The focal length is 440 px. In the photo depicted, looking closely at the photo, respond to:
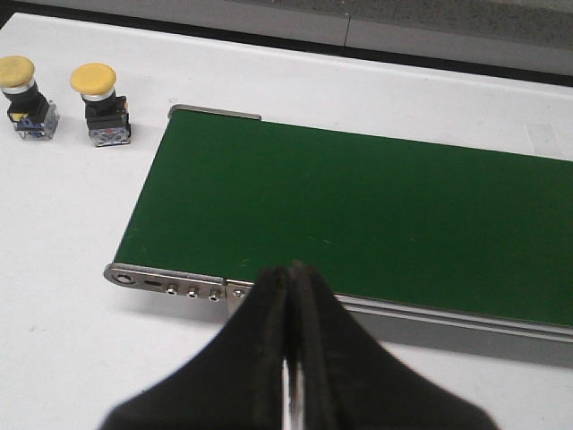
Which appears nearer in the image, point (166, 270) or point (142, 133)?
point (166, 270)

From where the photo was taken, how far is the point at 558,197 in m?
0.353

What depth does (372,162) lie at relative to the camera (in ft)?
1.184

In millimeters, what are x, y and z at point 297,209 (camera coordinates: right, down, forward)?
(8, 11, 330)

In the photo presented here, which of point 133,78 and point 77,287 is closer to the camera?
point 77,287

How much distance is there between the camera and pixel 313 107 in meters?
0.494

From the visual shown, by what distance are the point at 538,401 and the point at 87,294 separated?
0.352 metres

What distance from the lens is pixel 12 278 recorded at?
13.84 inches

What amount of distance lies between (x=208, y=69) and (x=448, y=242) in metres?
0.341

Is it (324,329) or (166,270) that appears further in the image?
(166,270)

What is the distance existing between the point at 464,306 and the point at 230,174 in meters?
0.192

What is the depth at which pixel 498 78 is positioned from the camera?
54.6 cm

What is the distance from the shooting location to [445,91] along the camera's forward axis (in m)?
0.526

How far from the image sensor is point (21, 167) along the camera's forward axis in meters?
0.415

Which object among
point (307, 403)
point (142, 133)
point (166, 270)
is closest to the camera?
point (307, 403)

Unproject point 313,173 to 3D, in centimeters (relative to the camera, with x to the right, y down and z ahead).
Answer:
(2.1, -1.7, 35.1)

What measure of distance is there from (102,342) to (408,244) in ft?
0.777

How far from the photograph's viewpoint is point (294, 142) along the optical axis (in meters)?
0.368

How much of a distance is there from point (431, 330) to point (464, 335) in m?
0.026

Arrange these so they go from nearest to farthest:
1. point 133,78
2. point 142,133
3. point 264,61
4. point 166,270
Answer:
point 166,270, point 142,133, point 133,78, point 264,61

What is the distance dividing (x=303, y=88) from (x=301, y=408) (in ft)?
1.529

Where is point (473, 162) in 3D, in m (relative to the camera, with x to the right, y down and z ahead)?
(0.155, -0.027, 0.368)

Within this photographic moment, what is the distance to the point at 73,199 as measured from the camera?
39.9 centimetres
